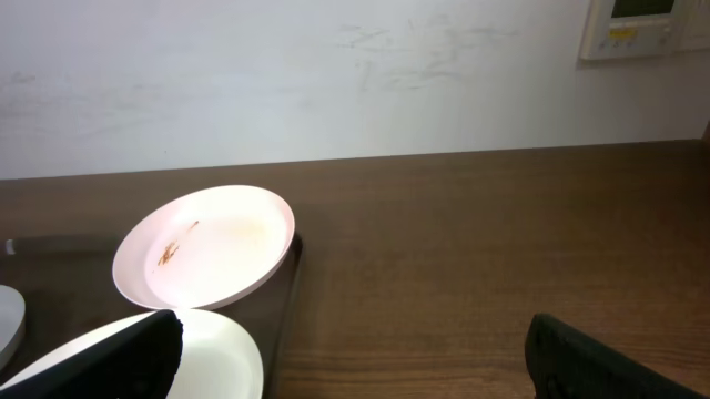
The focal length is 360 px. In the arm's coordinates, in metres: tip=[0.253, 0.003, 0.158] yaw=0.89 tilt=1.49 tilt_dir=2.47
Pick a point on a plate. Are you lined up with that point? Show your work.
Plate: pixel (203, 251)
Spot straight below the gripper: below the picture
Offset right in the picture ≈ -0.180 m
Offset up in the picture ≈ 0.253 m
Picture right, in the arm's axes = (cos(yaw), sin(yaw)) = (cos(0.89), sin(0.89)) = (0.629, 0.777)
Picture up, in the arm's axes = (-sin(yaw), cos(yaw)) = (-0.777, 0.629)
Move = offset right * picture right + offset up * picture up = -0.180 * (0.629, 0.777) + 0.253 * (-0.777, 0.629) = (-0.310, 0.019) m
Target = tip + move = (0.253, 0.003) + (-0.310, 0.019) = (-0.057, 0.022) m
Length of the move = sqrt((-0.310)^2 + 0.019^2) = 0.311 m
Lined up (within 0.02 m)? 0.311 >= 0.02, so no
